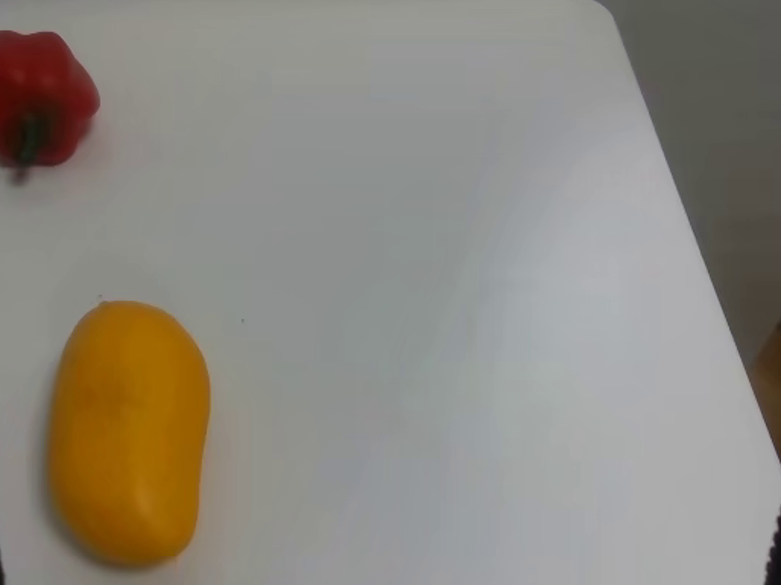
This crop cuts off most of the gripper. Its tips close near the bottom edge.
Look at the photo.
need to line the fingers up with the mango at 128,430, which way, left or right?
left
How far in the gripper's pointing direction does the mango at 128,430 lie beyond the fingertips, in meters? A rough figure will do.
0.23
